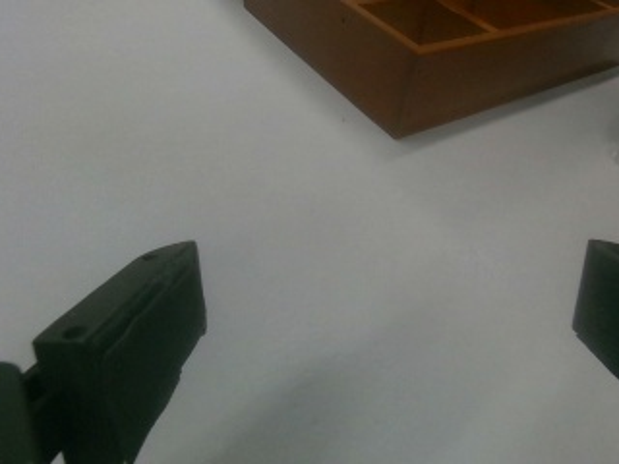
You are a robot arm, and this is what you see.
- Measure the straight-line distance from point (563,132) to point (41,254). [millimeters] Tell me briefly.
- Point (563,132) and point (41,254) are 291 millimeters apart.
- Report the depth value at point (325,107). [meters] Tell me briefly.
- From where the picture was taken, point (325,107) is about 0.251 meters away.
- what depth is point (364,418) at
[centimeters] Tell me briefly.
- The distance between the lens and point (364,418) is 13.6 centimeters.
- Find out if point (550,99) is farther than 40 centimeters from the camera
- nope
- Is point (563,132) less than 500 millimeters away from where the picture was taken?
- yep
